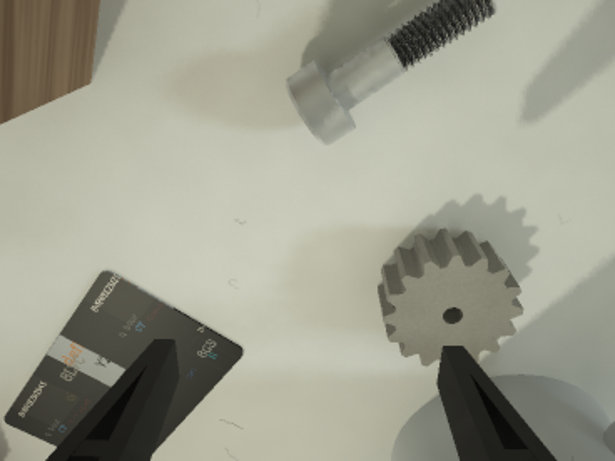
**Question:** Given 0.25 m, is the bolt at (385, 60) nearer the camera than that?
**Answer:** yep

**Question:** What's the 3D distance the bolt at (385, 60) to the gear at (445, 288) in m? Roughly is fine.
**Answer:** 0.06

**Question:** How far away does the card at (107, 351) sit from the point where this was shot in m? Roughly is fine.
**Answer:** 0.17

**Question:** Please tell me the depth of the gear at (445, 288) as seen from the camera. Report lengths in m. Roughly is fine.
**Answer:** 0.14

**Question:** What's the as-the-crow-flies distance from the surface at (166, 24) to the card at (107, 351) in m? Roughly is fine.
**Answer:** 0.11

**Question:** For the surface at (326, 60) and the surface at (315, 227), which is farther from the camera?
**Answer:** surface at (315, 227)

